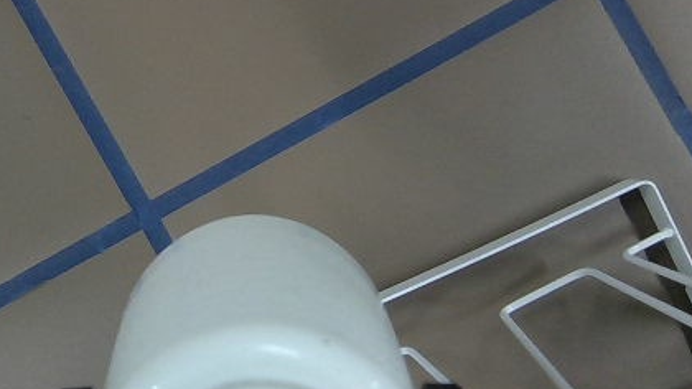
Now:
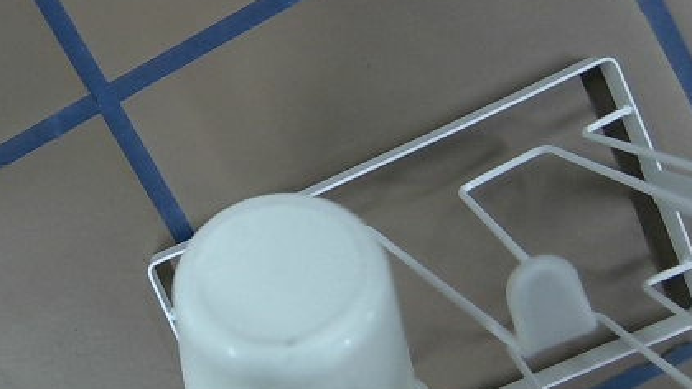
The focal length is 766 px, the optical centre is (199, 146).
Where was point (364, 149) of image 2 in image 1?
[403, 268]
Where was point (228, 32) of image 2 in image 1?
[266, 152]
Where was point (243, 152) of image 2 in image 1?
hidden
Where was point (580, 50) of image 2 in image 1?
[617, 171]
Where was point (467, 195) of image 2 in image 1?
[508, 317]
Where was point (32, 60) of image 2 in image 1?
[77, 178]
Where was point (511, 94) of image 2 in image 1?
[549, 215]
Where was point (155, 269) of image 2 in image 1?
hidden
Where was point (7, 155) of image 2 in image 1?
[51, 270]
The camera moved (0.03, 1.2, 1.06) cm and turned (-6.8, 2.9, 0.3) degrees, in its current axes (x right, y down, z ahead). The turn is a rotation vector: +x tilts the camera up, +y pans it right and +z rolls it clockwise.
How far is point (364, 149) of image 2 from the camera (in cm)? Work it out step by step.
Match in image 1: (403, 268)
Lens distortion: small
Without the rotation = (403, 268) rotated by (6.8, -2.9, -0.3) degrees = (360, 174)
Shift in y = 174 - 149 = 25 px
Pixels from centre = 174 - 146 = 28 px
Depth = (focal length × move down - pixels from centre × move ahead) / shift = (766 × 1.2 - 28 × 1.06) / 25 = (919.2 - 29.68) / 25 = 889.52 / 25 = 35.6 cm
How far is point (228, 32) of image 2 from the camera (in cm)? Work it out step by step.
Match in image 1: (266, 152)
Lens distortion: small
Without the rotation = (266, 152) rotated by (6.8, -2.9, -0.3) degrees = (227, 61)
Shift in y = 61 - 32 = 29 px
Pixels from centre = 61 - 146 = -85 px
Depth = (focal length × move down - pixels from centre × move ahead) / shift = (766 × 1.2 - (-85) × 1.06) / 29 = (919.2 - (-90.1)) / 29 = 1009.3 / 29 = 34.8 cm
